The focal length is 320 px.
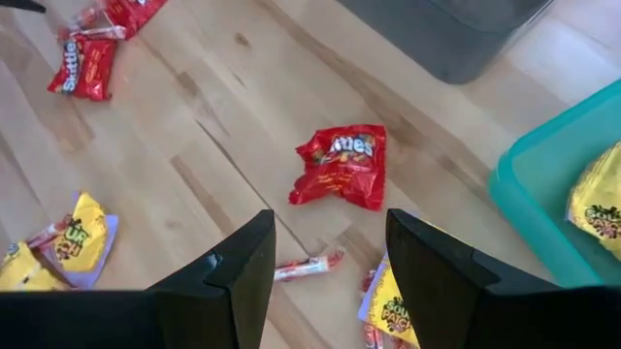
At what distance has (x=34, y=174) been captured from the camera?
12.73 inches

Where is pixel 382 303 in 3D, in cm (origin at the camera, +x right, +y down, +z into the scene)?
(5.2, 9.1, 21.9)

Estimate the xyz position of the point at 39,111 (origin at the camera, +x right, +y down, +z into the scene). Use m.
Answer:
(-0.292, -0.067, 0.340)

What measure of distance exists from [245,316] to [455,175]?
21.1 cm

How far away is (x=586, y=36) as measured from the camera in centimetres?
23.6

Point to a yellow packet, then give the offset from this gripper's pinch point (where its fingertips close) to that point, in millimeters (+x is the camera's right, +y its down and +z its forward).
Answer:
[597,203], offset (173, 0, 89)

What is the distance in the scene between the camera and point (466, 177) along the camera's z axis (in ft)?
0.770

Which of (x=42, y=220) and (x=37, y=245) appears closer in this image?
(x=37, y=245)

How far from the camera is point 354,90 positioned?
267 millimetres

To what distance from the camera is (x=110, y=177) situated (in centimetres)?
30.3

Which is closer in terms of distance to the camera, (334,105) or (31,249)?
(334,105)

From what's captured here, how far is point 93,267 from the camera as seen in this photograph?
277mm

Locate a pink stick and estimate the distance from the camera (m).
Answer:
(306, 266), 0.240 m

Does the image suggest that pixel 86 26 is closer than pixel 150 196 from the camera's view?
No

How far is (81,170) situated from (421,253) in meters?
0.345

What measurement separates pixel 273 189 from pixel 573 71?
0.247 metres

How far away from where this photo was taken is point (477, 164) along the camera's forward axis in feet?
0.771

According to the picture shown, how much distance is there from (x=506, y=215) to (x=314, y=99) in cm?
17.1

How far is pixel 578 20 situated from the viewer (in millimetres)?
240
